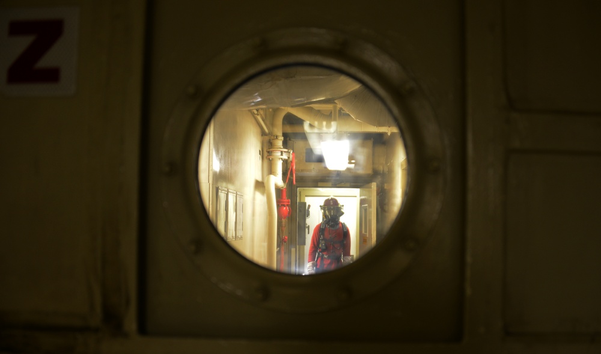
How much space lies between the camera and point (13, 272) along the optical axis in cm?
100

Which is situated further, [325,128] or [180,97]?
[325,128]

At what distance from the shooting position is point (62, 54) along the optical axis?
3.41 feet

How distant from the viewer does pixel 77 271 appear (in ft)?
3.25

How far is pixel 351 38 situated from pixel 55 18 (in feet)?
2.38

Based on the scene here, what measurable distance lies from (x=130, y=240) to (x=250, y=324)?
0.33m

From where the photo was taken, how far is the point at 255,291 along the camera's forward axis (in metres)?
0.97

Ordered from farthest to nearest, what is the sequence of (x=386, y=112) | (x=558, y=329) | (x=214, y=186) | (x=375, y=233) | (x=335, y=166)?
(x=375, y=233)
(x=335, y=166)
(x=386, y=112)
(x=214, y=186)
(x=558, y=329)

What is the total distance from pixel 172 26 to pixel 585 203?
1057 millimetres

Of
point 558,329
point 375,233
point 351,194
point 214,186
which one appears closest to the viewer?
point 558,329

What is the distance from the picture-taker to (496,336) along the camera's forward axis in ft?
3.03

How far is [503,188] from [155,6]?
0.93 m

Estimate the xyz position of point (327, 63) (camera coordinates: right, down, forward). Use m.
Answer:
(0.06, -0.27, 1.01)

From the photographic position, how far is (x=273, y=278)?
0.97 metres

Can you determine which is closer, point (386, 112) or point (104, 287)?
point (104, 287)

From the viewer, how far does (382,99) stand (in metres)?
1.02

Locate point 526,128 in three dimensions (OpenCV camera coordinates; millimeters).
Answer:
(509, -110, 959)

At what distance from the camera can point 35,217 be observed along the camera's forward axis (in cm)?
101

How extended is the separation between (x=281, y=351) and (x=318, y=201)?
5501 millimetres

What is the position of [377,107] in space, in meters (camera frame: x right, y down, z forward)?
(0.58, -0.52, 3.22)

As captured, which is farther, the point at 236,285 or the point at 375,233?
the point at 375,233

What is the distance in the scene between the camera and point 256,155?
4520 mm

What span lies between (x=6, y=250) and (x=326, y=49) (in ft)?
2.93
